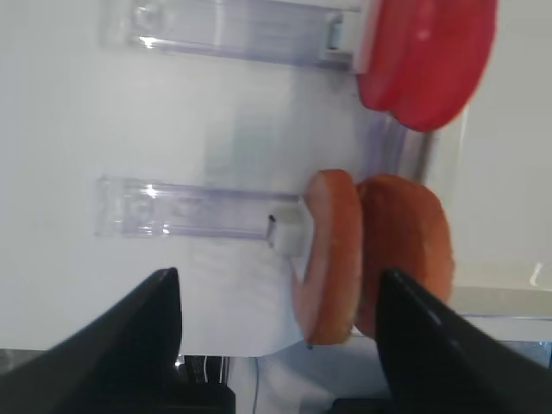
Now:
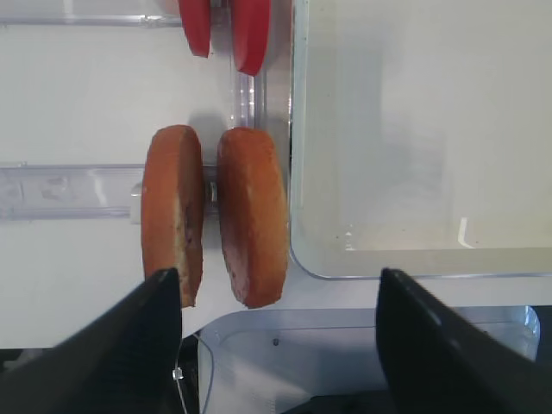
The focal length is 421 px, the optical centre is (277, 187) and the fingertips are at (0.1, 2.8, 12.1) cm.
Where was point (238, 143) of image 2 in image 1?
[403, 195]
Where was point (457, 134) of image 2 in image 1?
out of view
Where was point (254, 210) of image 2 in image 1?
[429, 265]
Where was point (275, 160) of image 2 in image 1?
[445, 218]
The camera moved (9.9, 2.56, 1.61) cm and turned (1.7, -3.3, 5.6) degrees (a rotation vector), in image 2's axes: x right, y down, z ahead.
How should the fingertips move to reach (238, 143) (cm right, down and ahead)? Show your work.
Match in image 1: (403, 195)
Lens distortion: small
With the camera's turn undone = (403, 195) rotated by (-1.7, 3.3, -5.6) degrees = (431, 194)
Shift in x = 431 - 238 = 193 px
Pixels from centre = 431 - 277 = 154 px
Depth = (focal length · move right - pixels from centre · move ahead) / shift = (421 · 9.9 - 154 · 1.61) / 193 = (4167.9 - 247.94) / 193 = 3919.96 / 193 = 20.3 cm
Right of the camera = (x - centre x) · depth / focal length = (238 - 277) · 20.3 / 421 = -1.9 cm
Down from the camera = (y - centre y) · depth / focal length = (143 - 187) · 20.3 / 421 = -2.1 cm
Offset = (right, down, depth) - fingertips = (-1.9, -2.1, 20.3) - (0.1, 2.8, 12.1) = (-2.0, -4.9, 8.2) cm
Between the fingers? no
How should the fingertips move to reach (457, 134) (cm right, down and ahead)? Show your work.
Match in image 1: out of view, so can't triangulate
Depth ≈ 27.8 cm
Right of the camera = (x - centre x) · depth / focal length = (457 - 277) · 27.8 / 421 = 11.9 cm
Down from the camera = (y - centre y) · depth / focal length = (134 - 187) · 27.8 / 421 = -3.5 cm
Offset = (right, down, depth) - fingertips = (11.9, -3.5, 27.8) - (0.1, 2.8, 12.1) = (11.8, -6.3, 15.7) cm
Between the fingers? no
